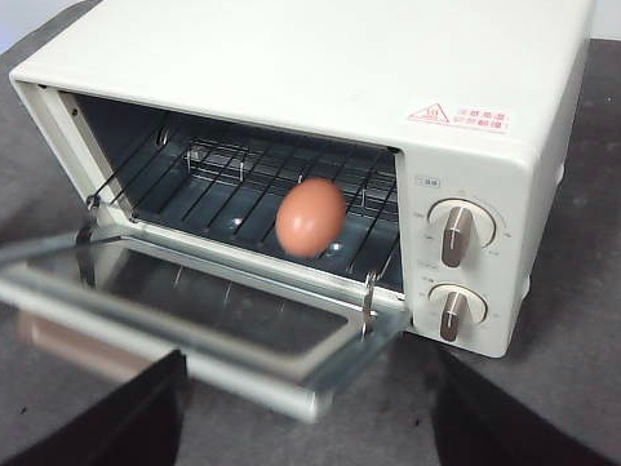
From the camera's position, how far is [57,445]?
0.270ft

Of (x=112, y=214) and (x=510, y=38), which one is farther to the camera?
(x=112, y=214)

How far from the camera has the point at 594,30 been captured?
2.207ft

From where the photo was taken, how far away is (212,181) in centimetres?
58.2

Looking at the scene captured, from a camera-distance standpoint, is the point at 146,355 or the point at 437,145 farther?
the point at 146,355

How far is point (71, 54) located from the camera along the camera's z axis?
40.6 centimetres

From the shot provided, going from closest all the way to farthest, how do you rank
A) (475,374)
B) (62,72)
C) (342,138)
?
(475,374) → (342,138) → (62,72)

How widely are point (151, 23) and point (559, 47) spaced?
0.275 meters

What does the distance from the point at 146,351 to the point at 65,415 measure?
0.159m

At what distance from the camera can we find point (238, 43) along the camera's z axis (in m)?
0.384

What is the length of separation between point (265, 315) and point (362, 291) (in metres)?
0.104

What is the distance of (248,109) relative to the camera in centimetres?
33.3

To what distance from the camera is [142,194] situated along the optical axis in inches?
20.62

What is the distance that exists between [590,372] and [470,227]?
179mm

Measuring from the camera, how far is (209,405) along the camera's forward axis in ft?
1.435

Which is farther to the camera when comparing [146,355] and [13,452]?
[13,452]

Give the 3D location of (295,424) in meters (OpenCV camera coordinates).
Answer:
(-0.011, 0.136, 0.417)

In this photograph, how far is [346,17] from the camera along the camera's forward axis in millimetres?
387

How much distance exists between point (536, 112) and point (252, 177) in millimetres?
326

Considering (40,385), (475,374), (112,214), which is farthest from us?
(112,214)

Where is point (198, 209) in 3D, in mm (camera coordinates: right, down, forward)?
(-108, -22, 558)

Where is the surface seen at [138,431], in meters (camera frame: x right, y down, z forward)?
(-0.028, 0.032, 0.094)

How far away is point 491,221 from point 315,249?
139 mm
